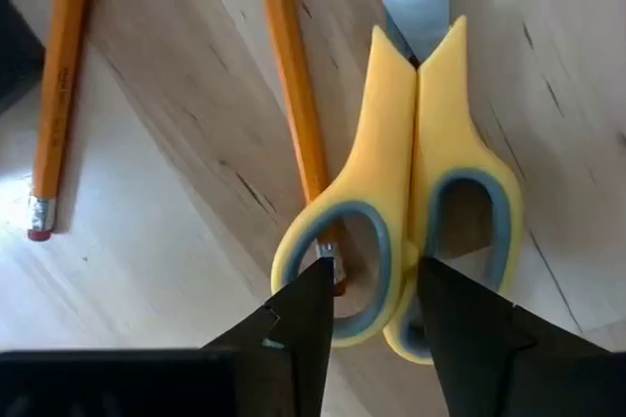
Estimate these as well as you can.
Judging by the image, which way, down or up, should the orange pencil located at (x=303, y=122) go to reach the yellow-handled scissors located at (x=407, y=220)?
down
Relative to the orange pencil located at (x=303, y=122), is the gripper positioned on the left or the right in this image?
right
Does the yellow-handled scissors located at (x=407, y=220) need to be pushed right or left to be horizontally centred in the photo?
left
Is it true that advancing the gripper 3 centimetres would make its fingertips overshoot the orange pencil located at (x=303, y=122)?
yes
